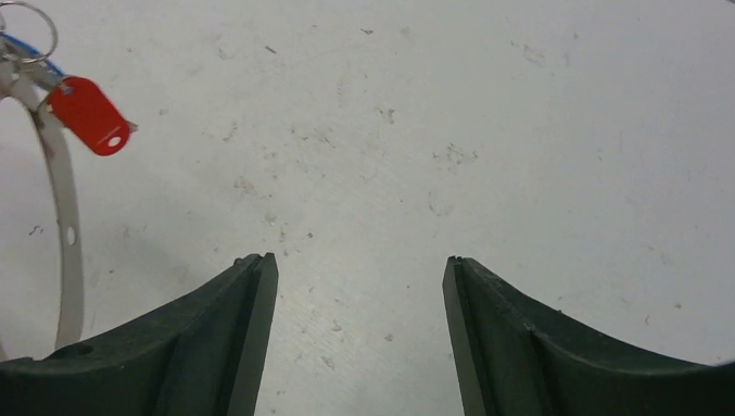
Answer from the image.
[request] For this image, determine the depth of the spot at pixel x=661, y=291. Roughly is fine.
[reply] Close to 36 centimeters.
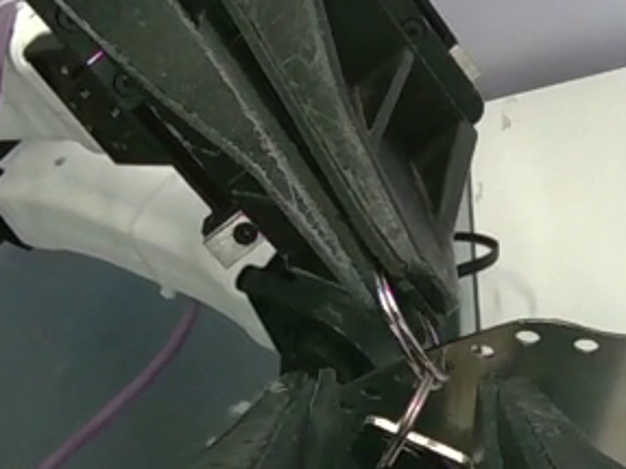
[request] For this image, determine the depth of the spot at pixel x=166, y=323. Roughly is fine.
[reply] Close to 66 centimeters.
